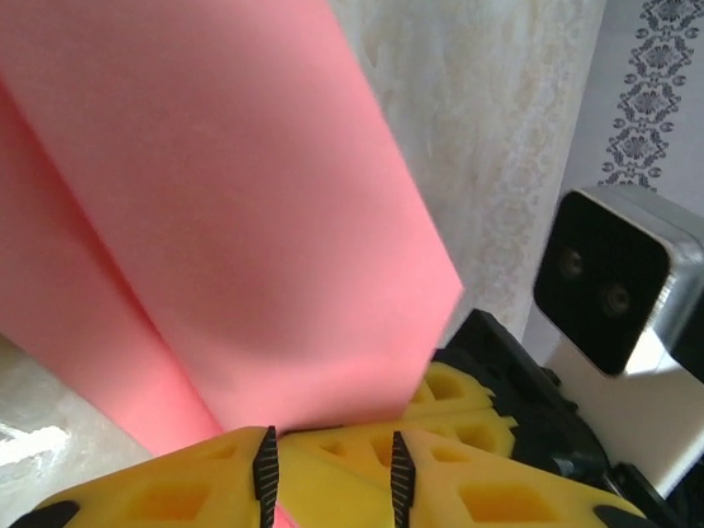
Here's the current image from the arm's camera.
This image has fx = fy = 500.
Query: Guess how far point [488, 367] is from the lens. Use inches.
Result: 6.4
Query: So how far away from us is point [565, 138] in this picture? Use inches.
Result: 22.8
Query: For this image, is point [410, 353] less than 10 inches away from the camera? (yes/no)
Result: yes
